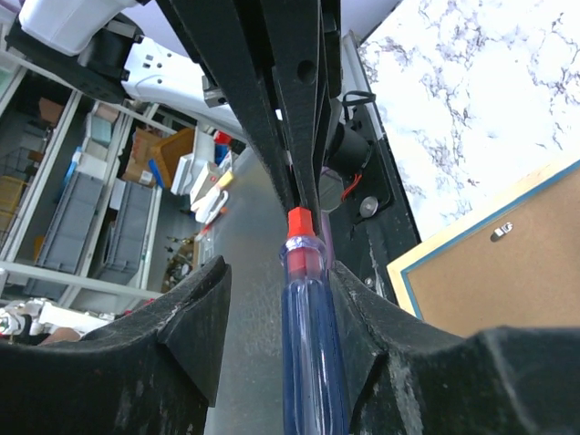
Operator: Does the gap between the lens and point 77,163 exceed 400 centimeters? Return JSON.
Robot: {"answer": false}
